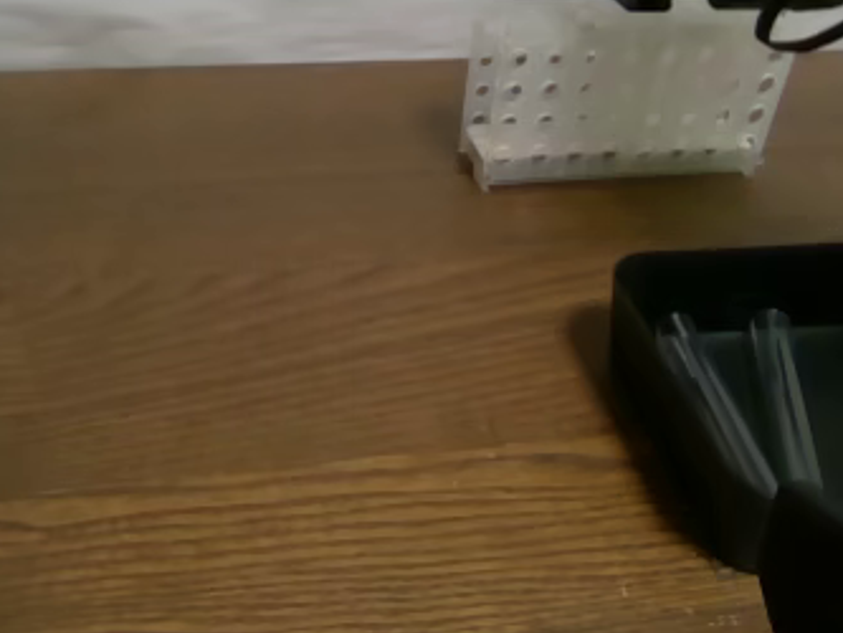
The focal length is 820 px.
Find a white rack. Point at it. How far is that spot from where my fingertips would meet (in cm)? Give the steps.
Where the fingertips would meet: at (357, 531), depth ≈ 9.7 cm
White rack: at (616, 94), depth ≈ 46.3 cm
Forward = object depth − fingertip depth = 46.3 − 9.7 = 36.6 cm
Right of the fingertips ≈ 14.7 cm
Down from the fingertips ≈ -11.1 cm
Total distance = √(forward² + right² + down²) = √(36.6² + 14.7² + (-11.1)²) = 41.0 cm
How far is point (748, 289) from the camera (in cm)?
36.1
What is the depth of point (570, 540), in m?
0.28
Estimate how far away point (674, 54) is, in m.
0.45
